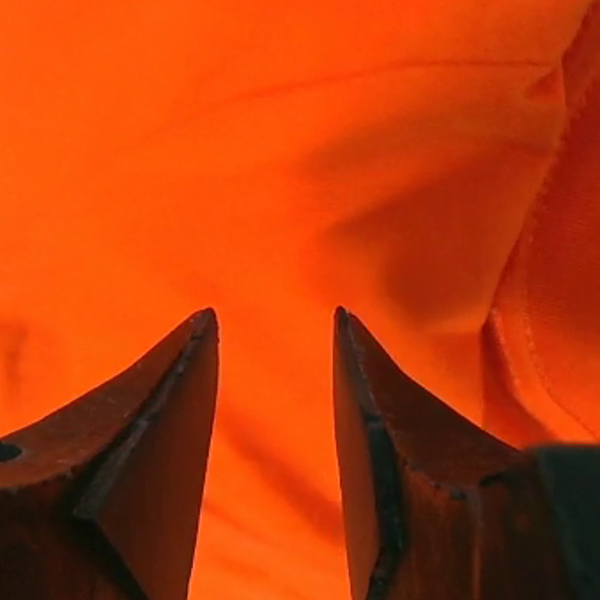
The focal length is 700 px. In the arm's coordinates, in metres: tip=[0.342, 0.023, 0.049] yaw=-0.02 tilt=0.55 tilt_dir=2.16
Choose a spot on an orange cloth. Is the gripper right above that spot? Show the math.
Orange cloth: pixel (367, 69)
Going straight down, the gripper lands at: (325, 256)
Offset right in the image ≈ 0.010 m
Offset up in the image ≈ 0.048 m
Image right, in the arm's axes = (cos(yaw), sin(yaw)) = (cos(-0.02), sin(-0.02)) = (1.000, -0.020)
Image up, in the arm's axes = (-sin(yaw), cos(yaw)) = (0.020, 1.000)
Move = offset right × image right + offset up × image up = 0.010 × (1.000, -0.020) + 0.048 × (0.020, 1.000) = (0.011, 0.048) m
Goal = tip + move = (0.342, 0.023) + (0.011, 0.048) = (0.353, 0.071) m
Distance to move = √(0.011² + 0.048²) = 0.049 m
Lined up (within 0.02 m)? 0.049 ≥ 0.02, so no
